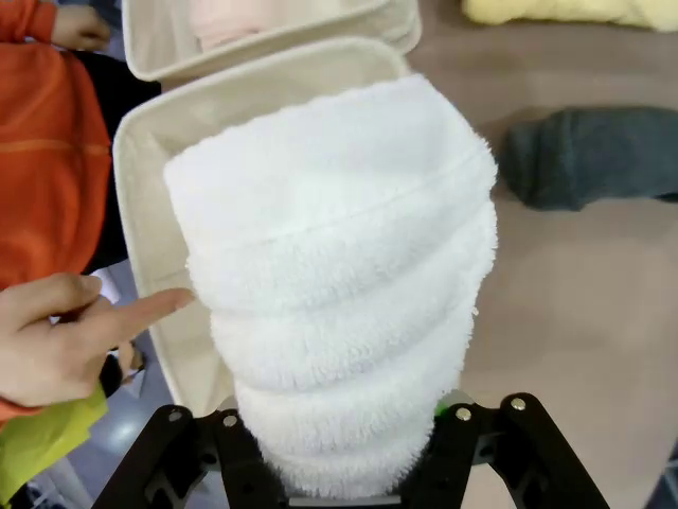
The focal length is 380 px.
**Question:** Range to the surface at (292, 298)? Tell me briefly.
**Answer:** The camera is separated from the surface at (292, 298) by 7.6 centimetres.

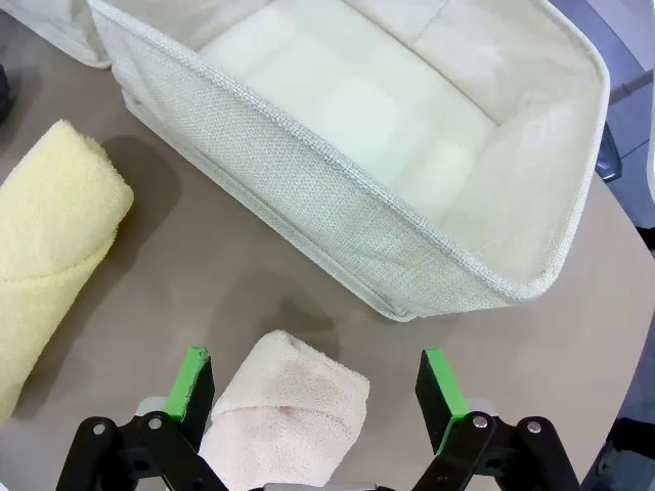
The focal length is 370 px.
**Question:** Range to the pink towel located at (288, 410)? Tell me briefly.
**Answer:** The camera is separated from the pink towel located at (288, 410) by 16.8 centimetres.

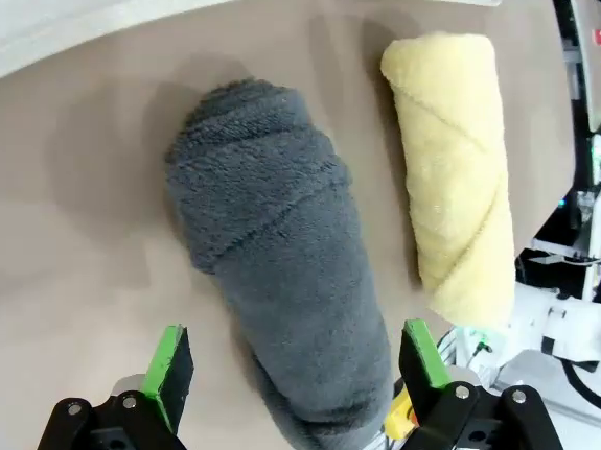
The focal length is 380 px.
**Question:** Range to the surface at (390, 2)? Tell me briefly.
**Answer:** The camera is separated from the surface at (390, 2) by 25.4 centimetres.

